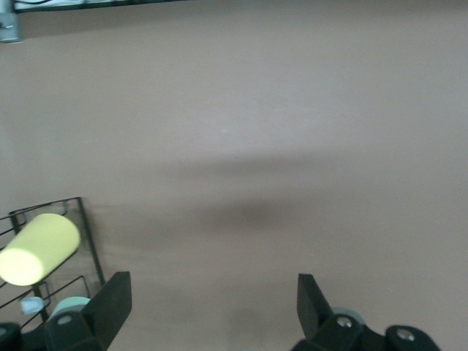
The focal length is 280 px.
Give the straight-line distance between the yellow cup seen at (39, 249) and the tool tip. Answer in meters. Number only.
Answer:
0.317
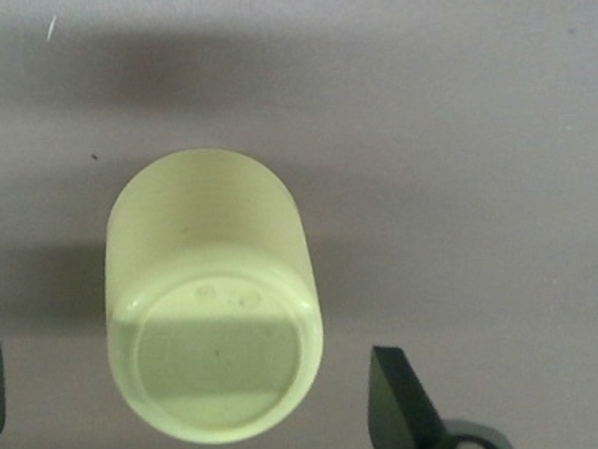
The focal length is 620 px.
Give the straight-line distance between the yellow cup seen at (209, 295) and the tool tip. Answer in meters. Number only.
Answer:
0.023
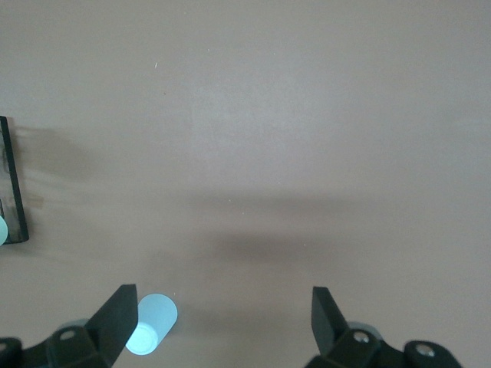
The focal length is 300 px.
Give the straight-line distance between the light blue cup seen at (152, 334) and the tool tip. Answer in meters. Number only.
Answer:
0.381
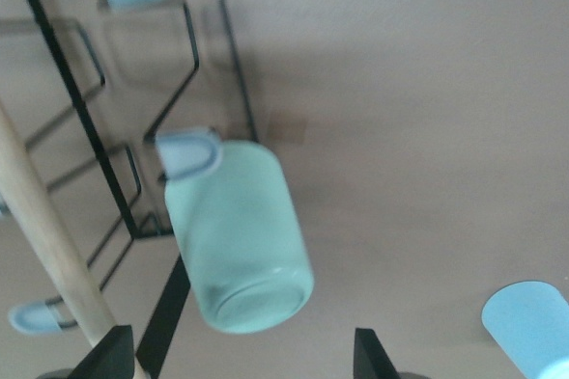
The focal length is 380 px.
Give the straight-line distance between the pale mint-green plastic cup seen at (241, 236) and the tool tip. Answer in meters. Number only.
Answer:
0.056
